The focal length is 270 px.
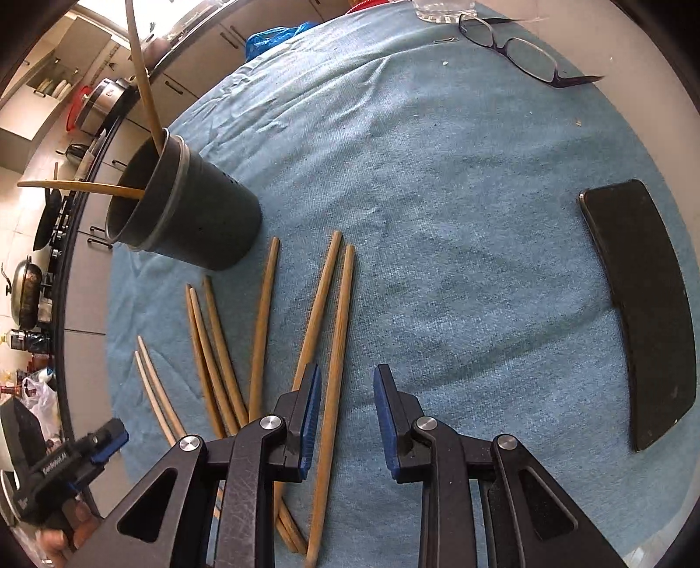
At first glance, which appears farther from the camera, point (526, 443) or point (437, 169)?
point (437, 169)

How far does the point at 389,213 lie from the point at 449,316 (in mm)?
71

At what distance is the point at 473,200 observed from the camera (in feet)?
0.45

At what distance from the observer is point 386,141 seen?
164 mm

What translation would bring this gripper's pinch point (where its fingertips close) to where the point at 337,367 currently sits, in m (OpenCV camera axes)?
(-0.005, 0.000, 0.019)

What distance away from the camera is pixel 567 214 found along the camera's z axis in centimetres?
11.2

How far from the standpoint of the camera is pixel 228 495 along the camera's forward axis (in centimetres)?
4.7

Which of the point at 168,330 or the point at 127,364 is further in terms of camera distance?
the point at 127,364

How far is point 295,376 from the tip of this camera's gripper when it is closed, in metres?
0.04

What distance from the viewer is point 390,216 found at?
155 mm

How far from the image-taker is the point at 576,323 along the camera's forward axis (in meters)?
0.10

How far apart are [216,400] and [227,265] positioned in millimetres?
108

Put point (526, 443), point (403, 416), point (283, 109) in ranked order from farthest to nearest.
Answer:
point (283, 109), point (526, 443), point (403, 416)

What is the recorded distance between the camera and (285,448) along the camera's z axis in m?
0.07

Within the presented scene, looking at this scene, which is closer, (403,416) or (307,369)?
(403,416)

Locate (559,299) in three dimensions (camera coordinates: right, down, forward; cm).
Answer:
(11.4, -0.2, 11.0)

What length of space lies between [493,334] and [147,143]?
25.0 centimetres

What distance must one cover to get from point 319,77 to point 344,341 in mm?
263

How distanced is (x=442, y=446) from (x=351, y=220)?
0.14m

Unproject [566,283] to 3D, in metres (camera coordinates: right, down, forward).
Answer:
(0.120, -0.010, 0.109)

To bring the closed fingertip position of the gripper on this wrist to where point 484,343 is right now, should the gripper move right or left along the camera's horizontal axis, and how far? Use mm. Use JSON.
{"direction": "right", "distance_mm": 71}

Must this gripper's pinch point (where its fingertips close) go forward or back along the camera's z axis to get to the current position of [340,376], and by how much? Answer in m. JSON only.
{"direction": "forward", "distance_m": 0.019}

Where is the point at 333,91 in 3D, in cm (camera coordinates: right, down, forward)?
(-1.1, -19.5, 19.2)

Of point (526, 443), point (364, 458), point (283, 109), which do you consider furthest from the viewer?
point (283, 109)

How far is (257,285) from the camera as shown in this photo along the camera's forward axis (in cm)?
18.6

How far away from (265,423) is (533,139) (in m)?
0.22

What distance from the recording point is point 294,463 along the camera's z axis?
0.07m
